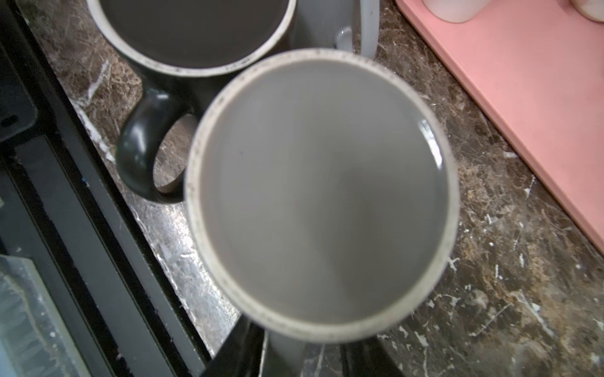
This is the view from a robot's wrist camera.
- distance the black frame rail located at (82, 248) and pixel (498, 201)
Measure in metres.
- Straight line: 0.331 metres.
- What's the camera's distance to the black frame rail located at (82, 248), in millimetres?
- Roughly 145 millimetres from the viewpoint.
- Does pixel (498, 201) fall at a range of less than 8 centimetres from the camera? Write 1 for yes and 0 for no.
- 0
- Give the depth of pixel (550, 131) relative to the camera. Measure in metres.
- Close to 0.205 metres.
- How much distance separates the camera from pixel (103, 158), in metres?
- The camera is 0.158 metres from pixel (103, 158).
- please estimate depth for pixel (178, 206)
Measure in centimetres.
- 15.7 centimetres or so.
